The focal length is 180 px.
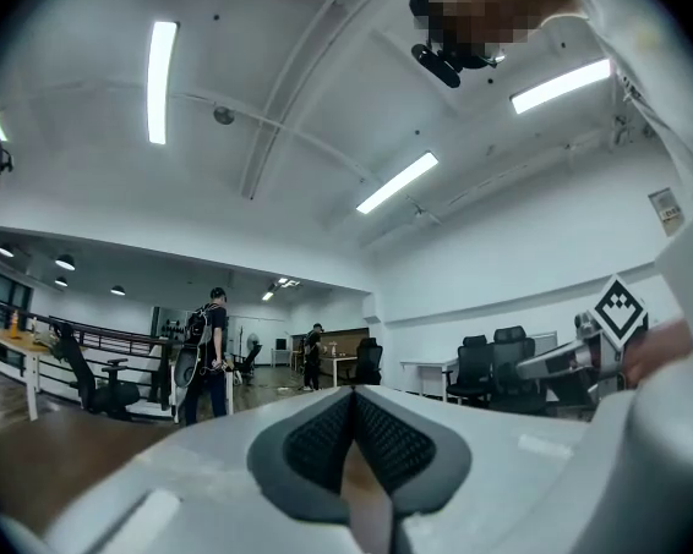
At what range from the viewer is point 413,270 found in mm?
3246

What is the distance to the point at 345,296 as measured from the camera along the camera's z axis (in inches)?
187.03

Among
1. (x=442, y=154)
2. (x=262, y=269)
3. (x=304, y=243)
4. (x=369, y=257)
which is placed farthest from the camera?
(x=369, y=257)

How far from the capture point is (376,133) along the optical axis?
1.974 meters

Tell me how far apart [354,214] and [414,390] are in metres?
3.312

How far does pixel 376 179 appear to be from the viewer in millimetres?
2253

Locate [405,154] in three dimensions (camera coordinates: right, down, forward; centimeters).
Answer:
(77.0, -161.7, 214.6)

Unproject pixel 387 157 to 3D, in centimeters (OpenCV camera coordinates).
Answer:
(55.1, -163.7, 226.3)

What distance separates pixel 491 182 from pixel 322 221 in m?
2.925

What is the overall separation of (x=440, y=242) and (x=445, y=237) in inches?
4.52

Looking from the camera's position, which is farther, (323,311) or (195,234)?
(323,311)

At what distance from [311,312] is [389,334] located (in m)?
2.778

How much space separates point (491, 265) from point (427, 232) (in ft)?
4.079

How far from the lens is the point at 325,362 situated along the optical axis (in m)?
5.021

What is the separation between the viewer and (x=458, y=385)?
1.857 m

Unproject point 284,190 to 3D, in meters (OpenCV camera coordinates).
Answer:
(-1.011, -1.447, 2.839)

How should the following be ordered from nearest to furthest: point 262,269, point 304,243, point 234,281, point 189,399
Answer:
point 189,399 → point 262,269 → point 304,243 → point 234,281

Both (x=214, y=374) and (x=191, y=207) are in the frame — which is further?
(x=191, y=207)

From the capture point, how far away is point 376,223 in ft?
11.591

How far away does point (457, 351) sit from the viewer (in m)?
2.447

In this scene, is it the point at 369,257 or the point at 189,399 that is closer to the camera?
the point at 189,399

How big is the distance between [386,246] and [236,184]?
3.045 metres

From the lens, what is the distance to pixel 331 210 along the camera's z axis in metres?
3.331
